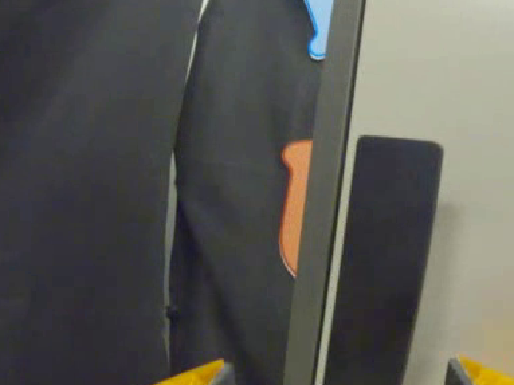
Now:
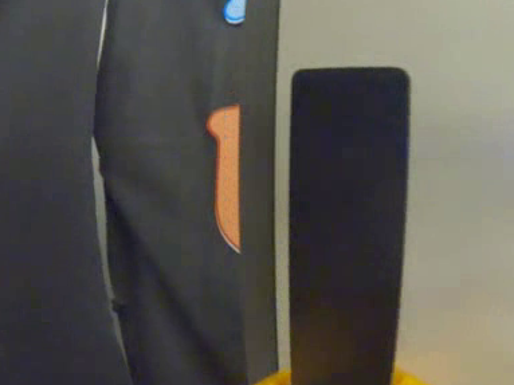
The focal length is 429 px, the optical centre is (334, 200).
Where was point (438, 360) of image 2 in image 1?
hidden
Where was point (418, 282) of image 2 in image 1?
hidden
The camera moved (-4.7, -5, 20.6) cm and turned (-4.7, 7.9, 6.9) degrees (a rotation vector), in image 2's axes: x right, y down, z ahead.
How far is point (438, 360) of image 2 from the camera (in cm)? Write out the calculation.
Match in image 1: hidden, so can't triangulate
Depth ≈ 15.5 cm
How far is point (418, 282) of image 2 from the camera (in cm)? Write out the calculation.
Match in image 1: hidden, so can't triangulate
Depth ≈ 15.4 cm
